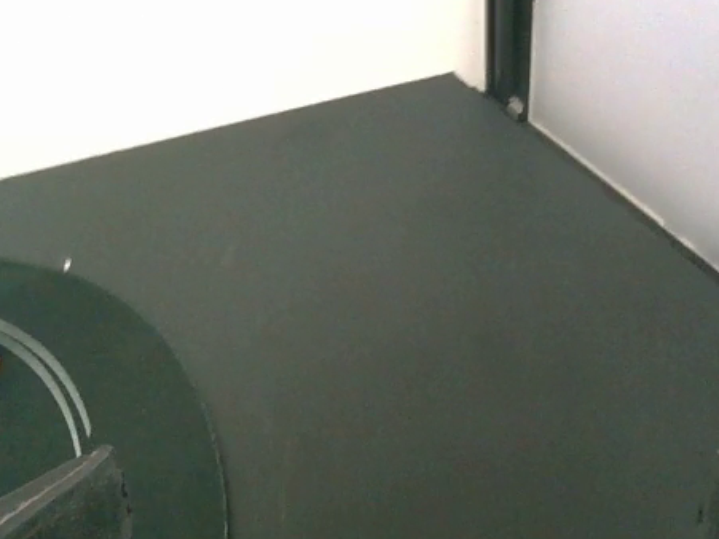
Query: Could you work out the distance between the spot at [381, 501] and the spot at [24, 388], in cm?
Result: about 17.8 cm
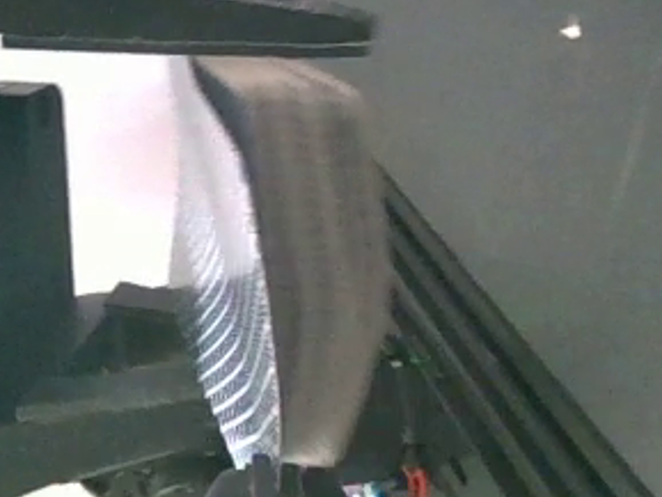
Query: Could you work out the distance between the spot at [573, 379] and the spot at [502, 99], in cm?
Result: about 11.3 cm
